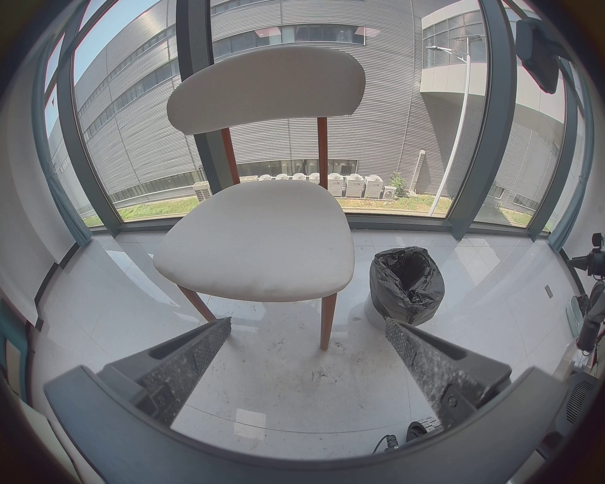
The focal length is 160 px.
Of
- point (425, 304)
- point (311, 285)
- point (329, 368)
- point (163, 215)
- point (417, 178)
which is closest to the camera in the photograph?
point (311, 285)

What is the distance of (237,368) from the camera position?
0.455m

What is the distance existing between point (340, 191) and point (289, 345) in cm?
81.1

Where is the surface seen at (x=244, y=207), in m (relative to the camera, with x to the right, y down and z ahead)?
(-0.131, -0.079, 0.359)

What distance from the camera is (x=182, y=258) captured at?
0.825 feet

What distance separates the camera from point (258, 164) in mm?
829

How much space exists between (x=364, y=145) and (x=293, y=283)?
81.3 centimetres

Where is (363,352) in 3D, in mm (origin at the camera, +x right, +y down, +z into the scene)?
(213, 386, 484)

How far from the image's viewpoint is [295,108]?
0.305 m

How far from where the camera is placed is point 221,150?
0.656 m

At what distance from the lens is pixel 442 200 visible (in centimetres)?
86.7

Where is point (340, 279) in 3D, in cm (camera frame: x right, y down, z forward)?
(5.6, 5.4, 23.3)

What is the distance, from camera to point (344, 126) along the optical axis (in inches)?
26.40

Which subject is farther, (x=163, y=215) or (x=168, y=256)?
(x=163, y=215)

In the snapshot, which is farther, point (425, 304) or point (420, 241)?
point (420, 241)

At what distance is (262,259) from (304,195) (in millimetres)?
216

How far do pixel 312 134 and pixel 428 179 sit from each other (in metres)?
0.728

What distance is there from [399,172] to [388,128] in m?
0.255

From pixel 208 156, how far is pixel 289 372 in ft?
3.003

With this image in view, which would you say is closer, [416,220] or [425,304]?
[425,304]

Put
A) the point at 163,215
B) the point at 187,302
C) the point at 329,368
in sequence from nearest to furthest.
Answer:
the point at 329,368
the point at 187,302
the point at 163,215

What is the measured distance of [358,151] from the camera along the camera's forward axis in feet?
2.455

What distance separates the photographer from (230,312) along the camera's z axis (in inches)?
24.14
